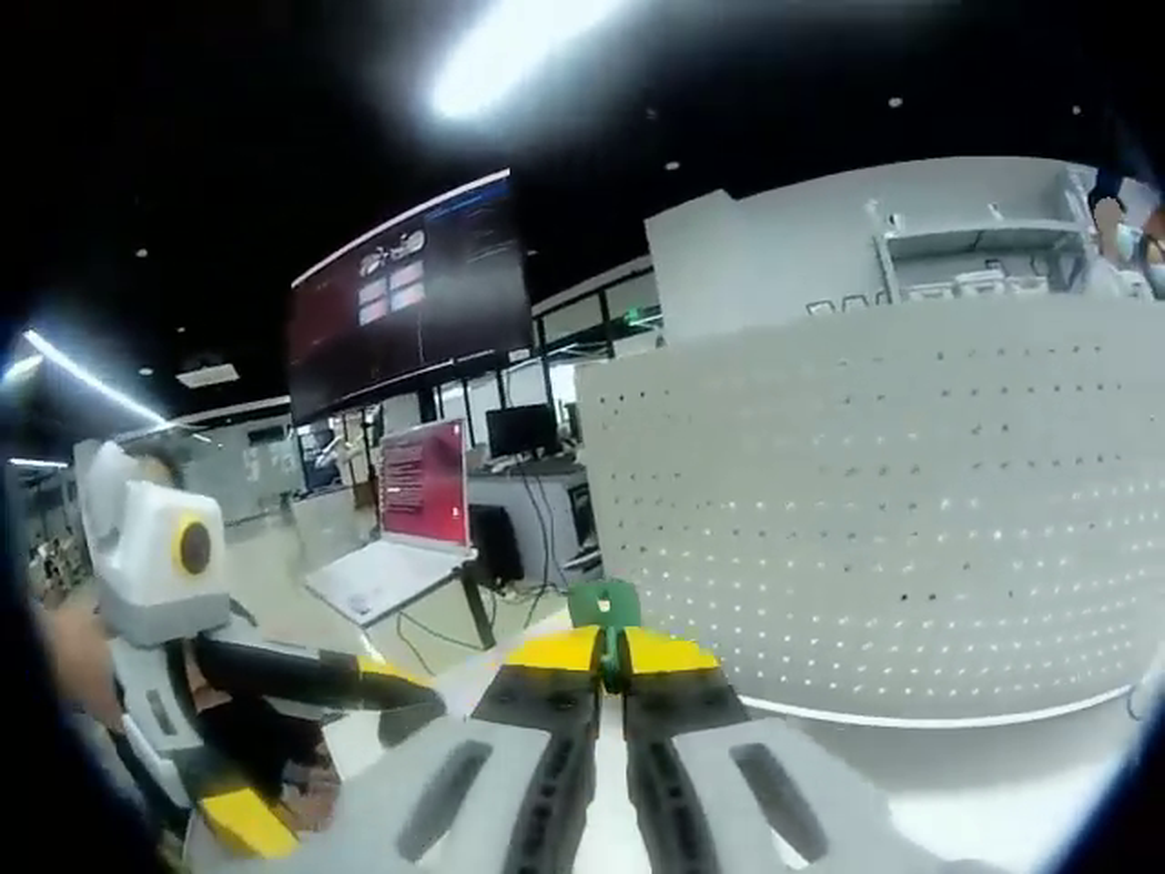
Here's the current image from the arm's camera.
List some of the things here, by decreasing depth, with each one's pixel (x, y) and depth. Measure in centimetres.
- black computer monitor: [519, 430]; 294.0 cm
- laptop: [423, 541]; 68.9 cm
- large wall-mounted screen: [437, 284]; 56.2 cm

